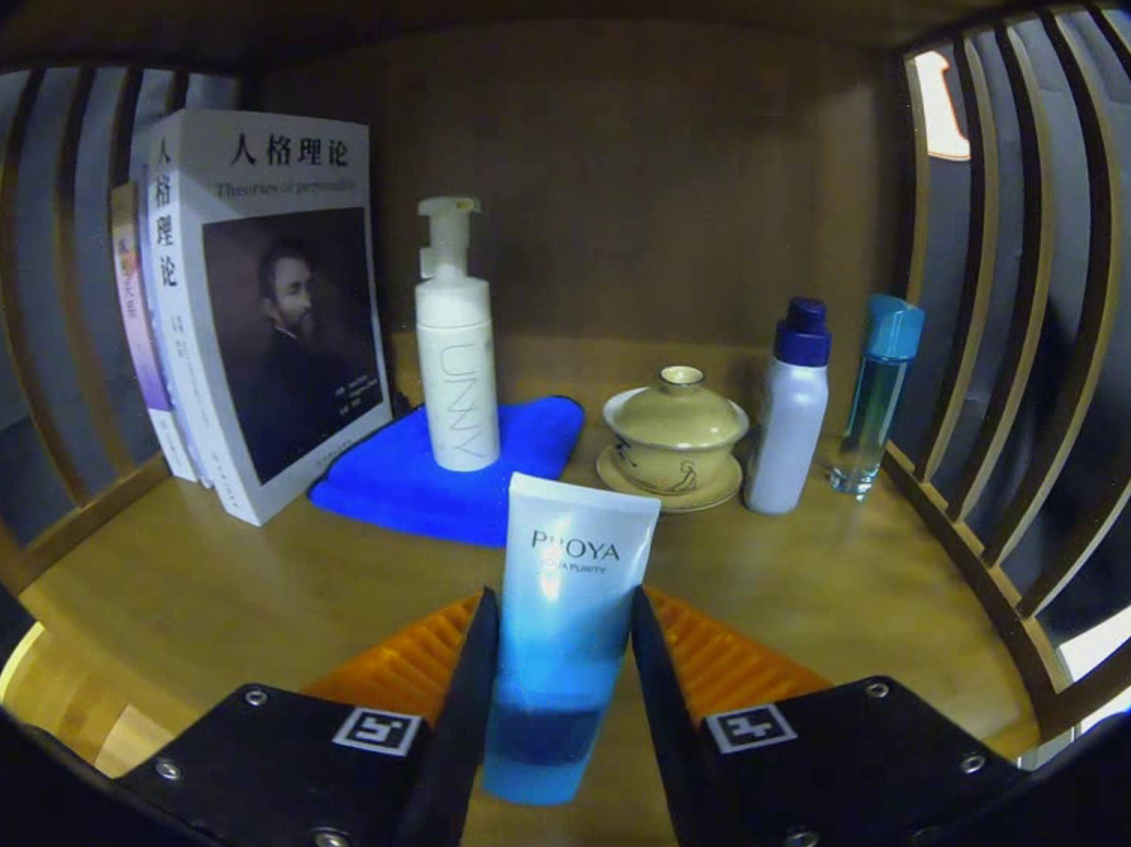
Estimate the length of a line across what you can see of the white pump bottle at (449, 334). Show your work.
Actual size ≈ 4.2 cm
Endpoints: (416, 337), (492, 331)
Size in the image = √((492 - 416)² + (337 - 331)²) = 76 px
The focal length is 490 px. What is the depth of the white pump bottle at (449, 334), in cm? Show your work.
Depth = focal length × actual size / size in the image = 490 × 4.2 / 76 = 27.1 cm
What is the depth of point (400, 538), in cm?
24.5
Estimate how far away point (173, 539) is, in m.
0.22
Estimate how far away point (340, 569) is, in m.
0.22
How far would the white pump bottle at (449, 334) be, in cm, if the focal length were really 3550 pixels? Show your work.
Depth = focal length × actual size / size in the image = 3550 × 4.2 / 76 = 196.2 cm
